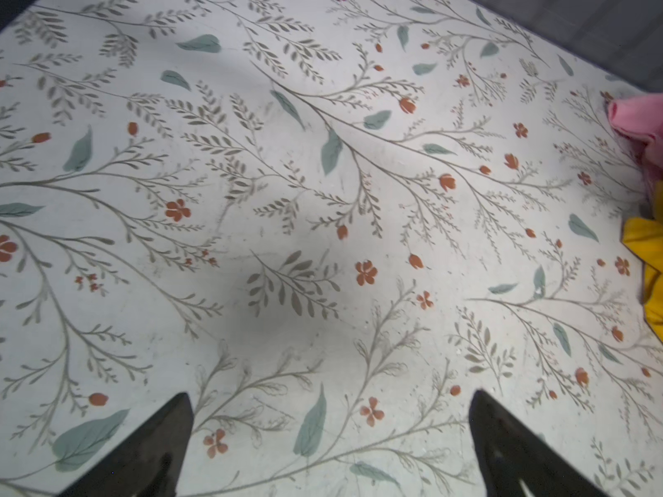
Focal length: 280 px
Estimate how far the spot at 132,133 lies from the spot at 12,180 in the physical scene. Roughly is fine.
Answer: 7 cm
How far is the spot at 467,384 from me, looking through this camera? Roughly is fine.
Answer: 18 cm
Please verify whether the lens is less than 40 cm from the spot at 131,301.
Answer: yes
